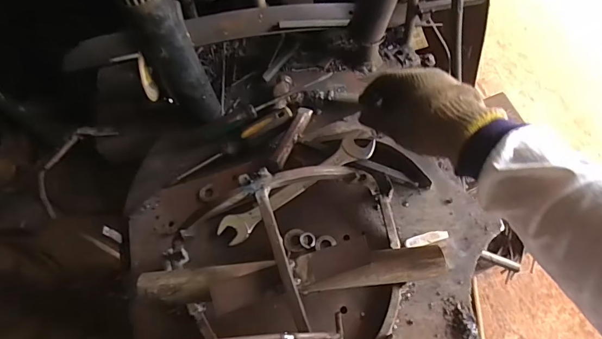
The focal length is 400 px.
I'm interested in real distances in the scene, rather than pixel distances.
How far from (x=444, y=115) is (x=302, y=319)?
22.5cm

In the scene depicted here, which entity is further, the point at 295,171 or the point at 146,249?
the point at 146,249

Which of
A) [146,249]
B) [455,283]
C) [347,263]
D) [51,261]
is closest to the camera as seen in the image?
[347,263]

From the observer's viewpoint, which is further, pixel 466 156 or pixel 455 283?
pixel 455 283

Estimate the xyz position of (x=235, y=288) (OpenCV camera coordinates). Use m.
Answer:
(-0.058, 0.106, 0.352)

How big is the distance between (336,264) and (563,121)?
1.424m

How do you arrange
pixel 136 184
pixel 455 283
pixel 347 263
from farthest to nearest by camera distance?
1. pixel 136 184
2. pixel 455 283
3. pixel 347 263

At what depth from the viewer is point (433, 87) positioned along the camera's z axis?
38.5cm

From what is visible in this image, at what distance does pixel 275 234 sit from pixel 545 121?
1422mm

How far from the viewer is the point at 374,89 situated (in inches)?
17.85

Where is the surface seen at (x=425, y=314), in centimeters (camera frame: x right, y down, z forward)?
(13.0, 15.2, 41.5)

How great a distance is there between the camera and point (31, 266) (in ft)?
4.054

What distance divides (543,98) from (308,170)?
138.8cm

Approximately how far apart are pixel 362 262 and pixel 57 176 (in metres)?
1.297

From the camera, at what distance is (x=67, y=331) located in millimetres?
1214

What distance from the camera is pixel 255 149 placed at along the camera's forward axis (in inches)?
20.56

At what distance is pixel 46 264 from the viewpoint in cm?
124.4

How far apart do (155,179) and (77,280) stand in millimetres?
937

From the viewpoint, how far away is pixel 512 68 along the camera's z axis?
1470 mm

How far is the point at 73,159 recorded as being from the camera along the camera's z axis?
1.342 metres

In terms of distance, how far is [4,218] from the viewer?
4.156 feet

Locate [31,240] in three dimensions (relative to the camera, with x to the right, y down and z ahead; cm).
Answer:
(-83.7, 22.1, 123.1)

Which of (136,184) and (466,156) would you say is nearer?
(466,156)
